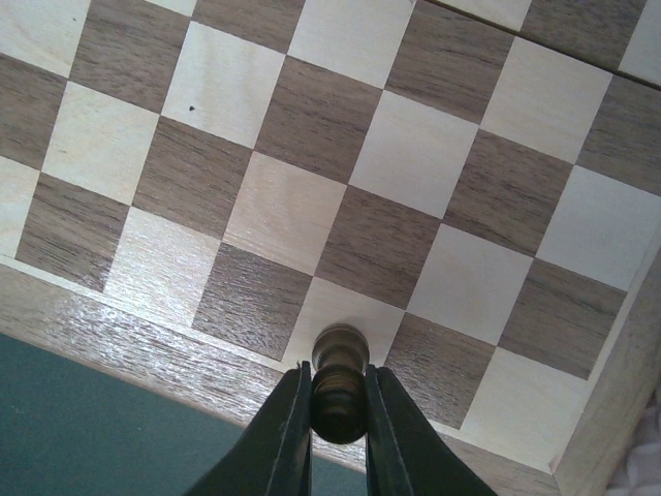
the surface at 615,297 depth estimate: 122 millimetres
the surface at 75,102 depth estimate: 123 millimetres
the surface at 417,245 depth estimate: 123 millimetres
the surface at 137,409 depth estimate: 157 millimetres
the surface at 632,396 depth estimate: 125 millimetres
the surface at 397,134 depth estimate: 120 millimetres
